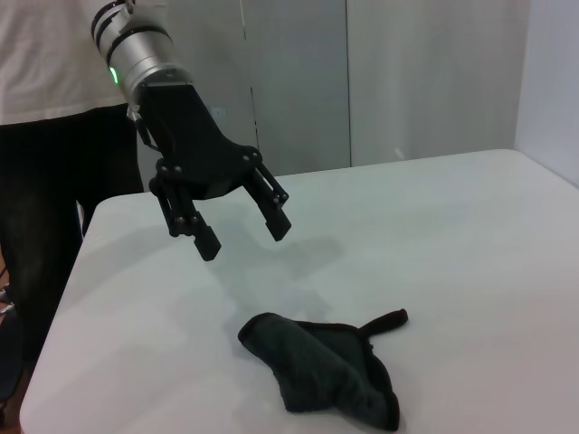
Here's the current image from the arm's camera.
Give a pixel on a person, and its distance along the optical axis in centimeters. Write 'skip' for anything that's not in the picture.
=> 45,136, 121 centimetres
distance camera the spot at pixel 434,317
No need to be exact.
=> About 47 centimetres.
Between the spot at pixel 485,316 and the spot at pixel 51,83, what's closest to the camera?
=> The spot at pixel 485,316.
